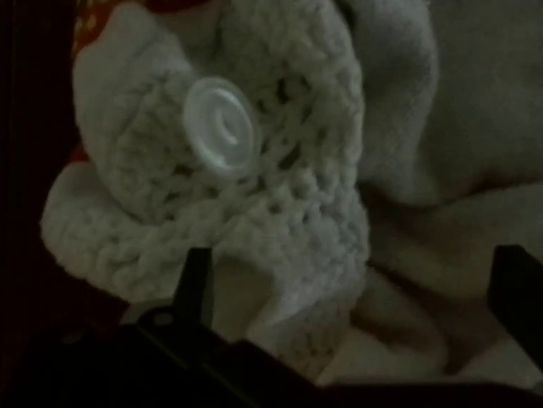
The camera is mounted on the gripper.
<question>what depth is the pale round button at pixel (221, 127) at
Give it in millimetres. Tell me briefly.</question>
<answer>161 mm or so.</answer>
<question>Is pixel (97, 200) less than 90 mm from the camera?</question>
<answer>No</answer>
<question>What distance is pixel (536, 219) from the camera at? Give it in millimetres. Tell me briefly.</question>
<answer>It's 194 mm away.</answer>
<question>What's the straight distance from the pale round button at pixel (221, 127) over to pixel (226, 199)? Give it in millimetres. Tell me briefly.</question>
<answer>I get 23 mm.</answer>
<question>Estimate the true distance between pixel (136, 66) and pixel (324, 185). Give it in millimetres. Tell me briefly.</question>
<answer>About 71 mm apart.</answer>
